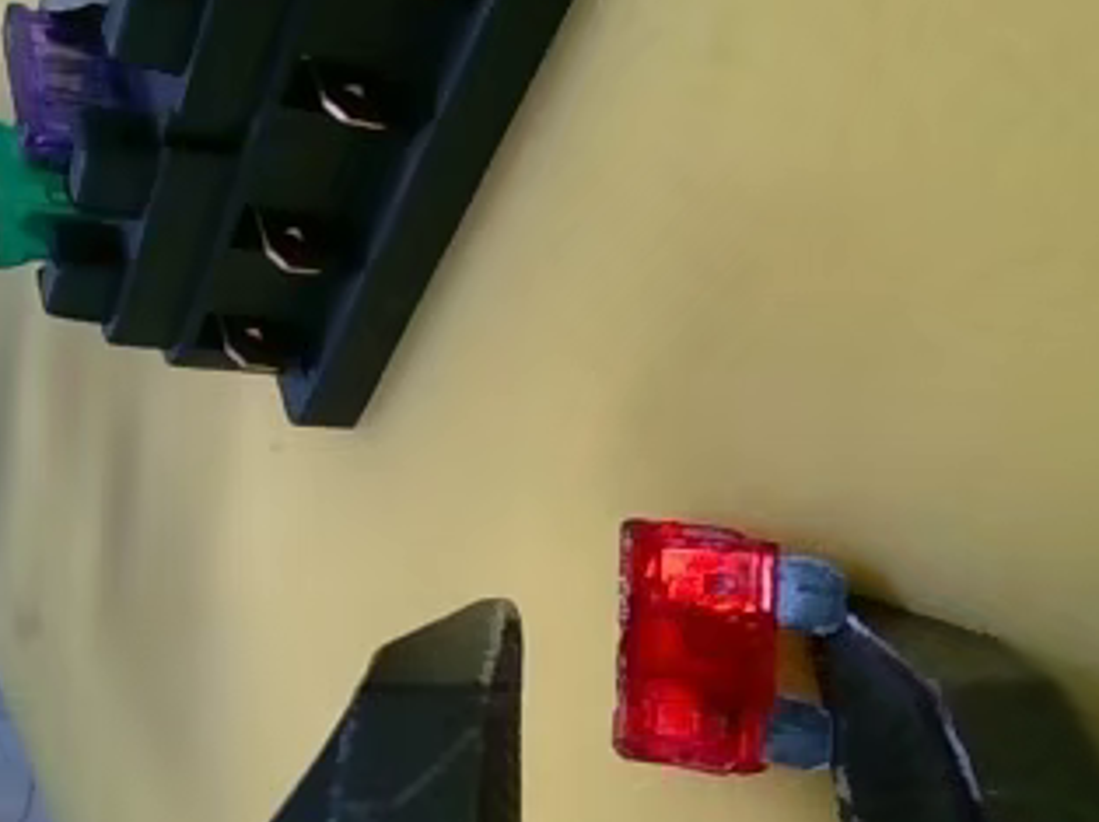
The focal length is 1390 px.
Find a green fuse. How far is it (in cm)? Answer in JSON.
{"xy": [26, 197], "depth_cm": 15.0}
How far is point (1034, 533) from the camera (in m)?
0.083
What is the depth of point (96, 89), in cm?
13.8
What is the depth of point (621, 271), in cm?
11.6
